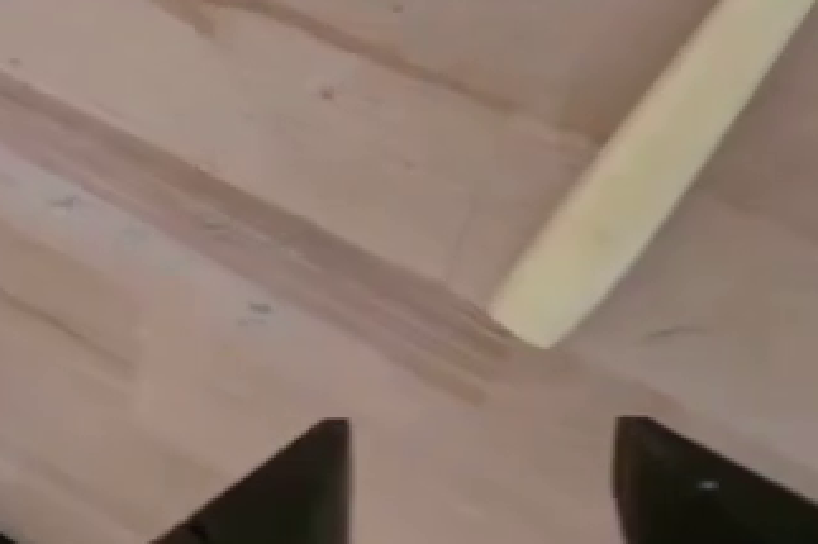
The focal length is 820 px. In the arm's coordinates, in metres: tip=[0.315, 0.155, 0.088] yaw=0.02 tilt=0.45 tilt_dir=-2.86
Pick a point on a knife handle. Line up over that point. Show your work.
Knife handle: at (614, 208)
Where the gripper would land: (607, 243)
Offset right in the image ≈ 0.000 m
Offset up in the image ≈ 0.008 m
Image right, in the arm's axes = (cos(yaw), sin(yaw)) = (cos(0.02), sin(0.02)) = (1.000, 0.020)
Image up, in the arm's axes = (-sin(yaw), cos(yaw)) = (-0.020, 1.000)
Move = offset right * image right + offset up * image up = 0.000 * (1.000, 0.020) + 0.008 * (-0.020, 1.000) = (0.000, 0.008) m
New position = tip + move = (0.315, 0.155) + (0.000, 0.008) = (0.315, 0.163) m
Distance to move = sqrt(0.000^2 + 0.008^2) = 0.008 m
Lined up before moving (within 0.02 m)? 0.008 < 0.02, so yes
